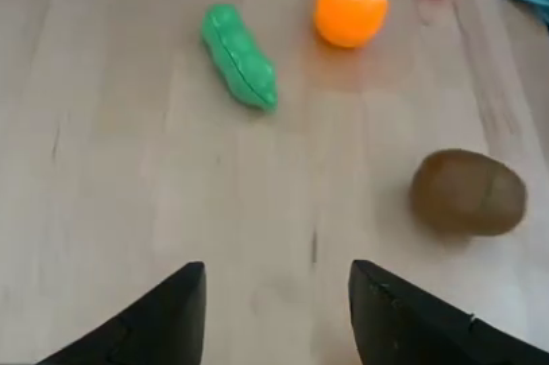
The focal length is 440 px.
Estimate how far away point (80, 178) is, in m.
0.254
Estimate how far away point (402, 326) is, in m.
0.072
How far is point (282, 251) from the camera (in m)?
0.259
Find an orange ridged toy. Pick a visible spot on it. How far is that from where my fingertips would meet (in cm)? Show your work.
Where the fingertips would meet: pixel (268, 284), depth ≈ 11.0 cm
Orange ridged toy: pixel (351, 10), depth ≈ 30.2 cm
Ahead = object depth − fingertip depth = 30.2 − 11.0 = 19.2 cm
Right of the fingertips ≈ 7.6 cm
Down from the fingertips ≈ -15.7 cm
Distance = √(ahead² + right² + down²) = √(19.2² + 7.6² + (-15.7)²) = 25.9 cm
